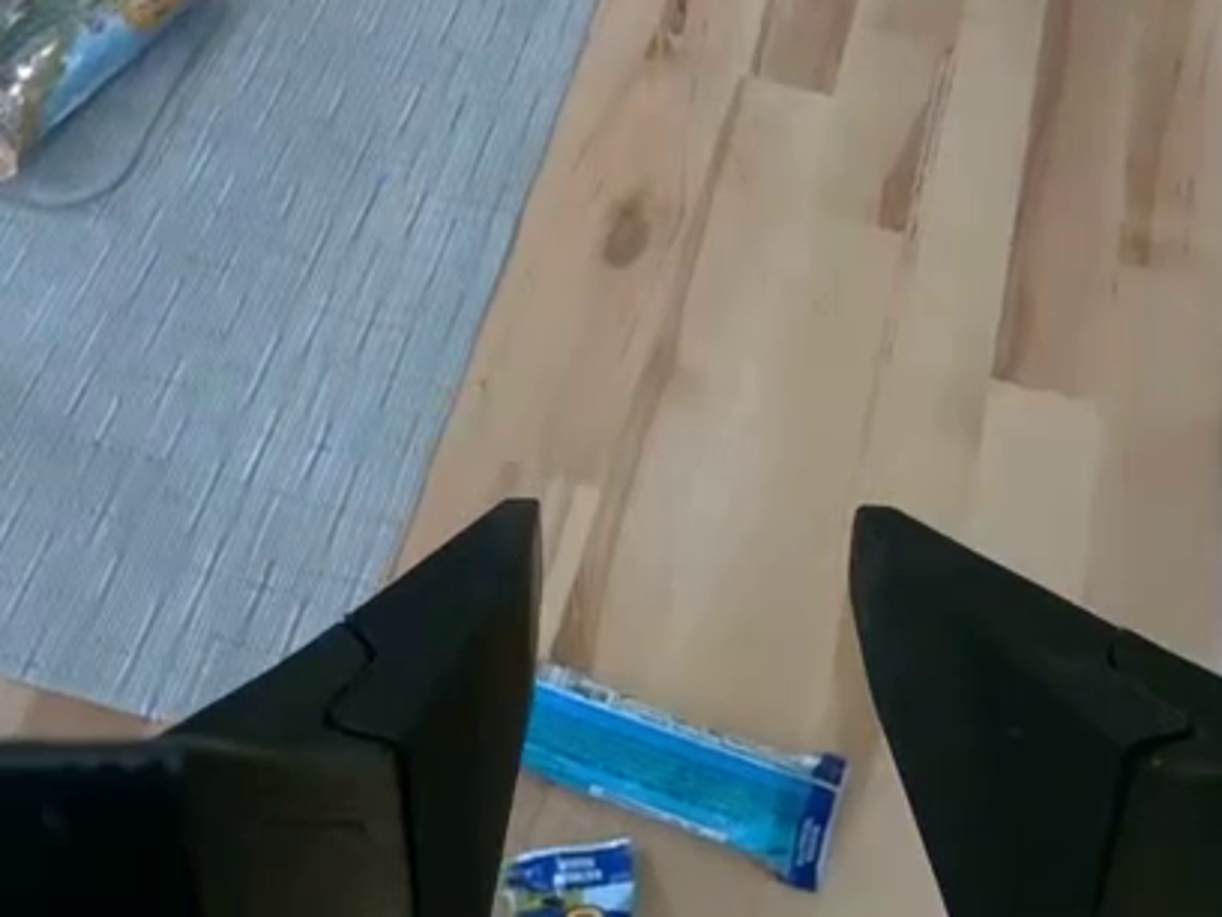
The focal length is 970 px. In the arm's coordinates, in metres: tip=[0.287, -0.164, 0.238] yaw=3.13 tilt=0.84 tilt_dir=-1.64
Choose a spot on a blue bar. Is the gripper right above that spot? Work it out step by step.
Blue bar: at (678, 774)
Spot straight below the gripper: (611, 781)
Error right in the image ≈ 0.022 m
Error up in the image ≈ 0.002 m
Image right, in the arm's axes = (cos(yaw), sin(yaw)) = (cos(3.13), sin(3.13)) = (-1.000, 0.012)
Image up, in the arm's axes = (-sin(yaw), cos(yaw)) = (-0.012, -1.000)
Move = error right * image right + error up * image up = 0.022 * (-1.000, 0.012) + 0.002 * (-0.012, -1.000) = (-0.022, -0.002) m
Goal = tip + move = (0.287, -0.164) + (-0.022, -0.002) = (0.265, -0.166) m
Distance to move = sqrt((-0.022)^2 + (-0.002)^2) = 0.022 m
Lined up (within 0.02 m)? 0.022 >= 0.02, so no
